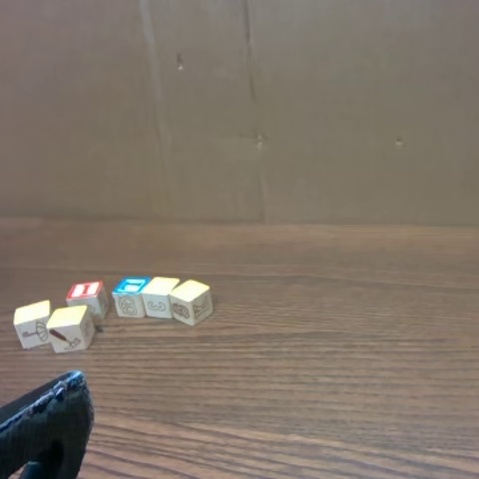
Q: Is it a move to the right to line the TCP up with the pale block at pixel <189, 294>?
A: no
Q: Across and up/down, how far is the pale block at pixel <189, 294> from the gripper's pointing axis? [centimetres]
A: 10.8 centimetres to the left, 15.7 centimetres down
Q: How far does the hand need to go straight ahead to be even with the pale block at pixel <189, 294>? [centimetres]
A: 29.2 centimetres
